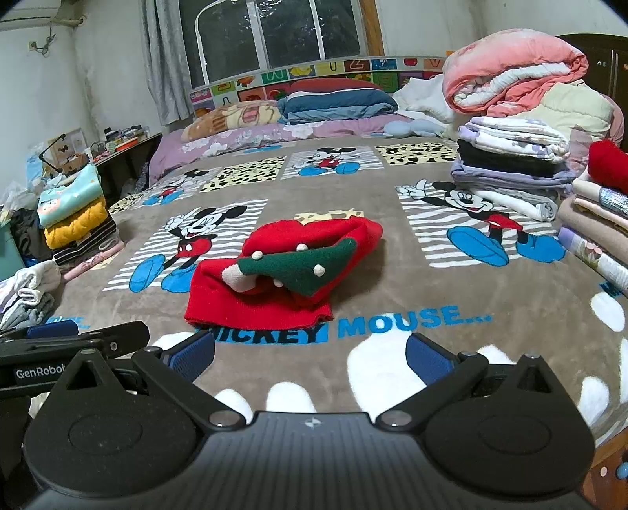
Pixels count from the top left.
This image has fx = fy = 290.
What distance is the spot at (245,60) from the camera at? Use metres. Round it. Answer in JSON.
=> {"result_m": 1.49}
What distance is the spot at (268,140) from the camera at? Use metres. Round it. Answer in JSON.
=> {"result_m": 1.30}
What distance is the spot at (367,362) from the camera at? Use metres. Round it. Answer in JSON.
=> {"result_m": 0.28}
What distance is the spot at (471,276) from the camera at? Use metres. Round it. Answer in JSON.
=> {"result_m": 0.35}
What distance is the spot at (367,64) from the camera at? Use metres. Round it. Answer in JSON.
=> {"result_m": 1.43}
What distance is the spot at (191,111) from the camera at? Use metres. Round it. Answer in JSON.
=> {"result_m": 1.64}
